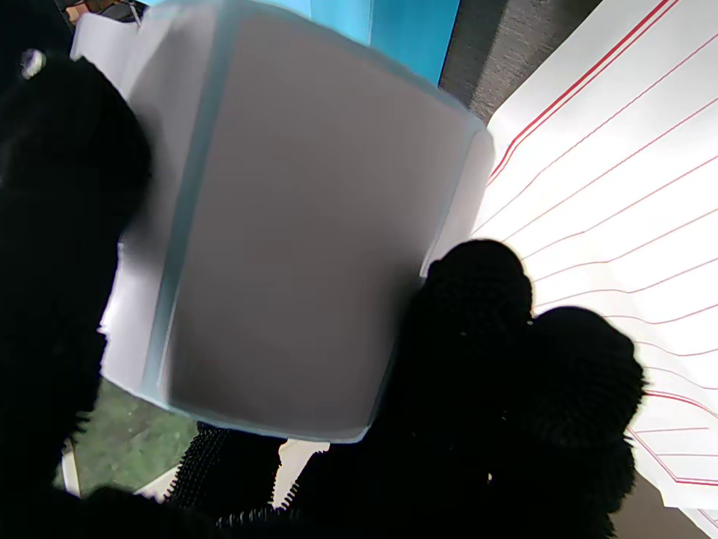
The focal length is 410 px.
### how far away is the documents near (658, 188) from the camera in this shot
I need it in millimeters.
About 173 millimeters from the camera.

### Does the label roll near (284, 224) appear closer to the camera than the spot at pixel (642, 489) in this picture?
yep

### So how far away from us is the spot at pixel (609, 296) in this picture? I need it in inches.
It's roughly 8.6 inches from the lens.

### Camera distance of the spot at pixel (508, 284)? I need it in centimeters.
I'd say 8.6 centimeters.

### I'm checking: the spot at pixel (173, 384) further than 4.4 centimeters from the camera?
yep

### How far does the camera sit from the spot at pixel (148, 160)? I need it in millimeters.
Approximately 76 millimeters.

